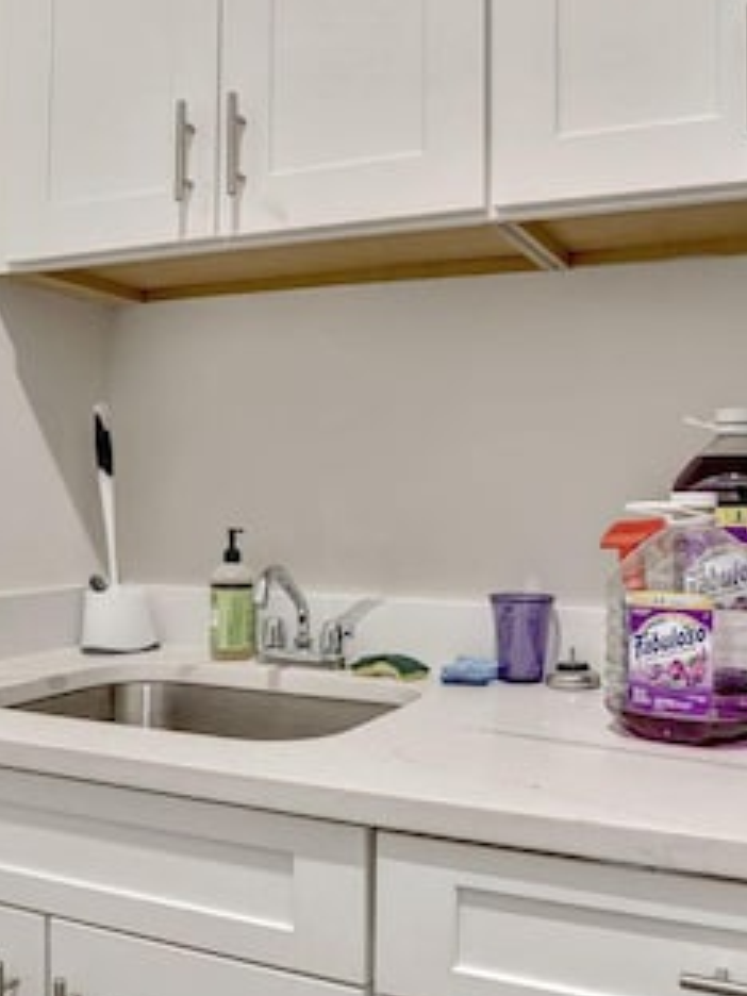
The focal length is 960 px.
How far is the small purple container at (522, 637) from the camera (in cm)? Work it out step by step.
Opposite edges: (522, 591), (522, 684)
True size ≈ 13.0 cm
Size in the image = 684 - 591 = 93 px
Depth = focal length · true size / size in the image = 960 · 13.0 / 93 = 134.2 cm
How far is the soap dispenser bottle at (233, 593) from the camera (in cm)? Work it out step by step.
Opposite edges: (233, 526), (233, 661)
True size ≈ 21.5 cm
Size in the image = 661 - 526 = 135 px
Depth = focal length · true size / size in the image = 960 · 21.5 / 135 = 152.9 cm
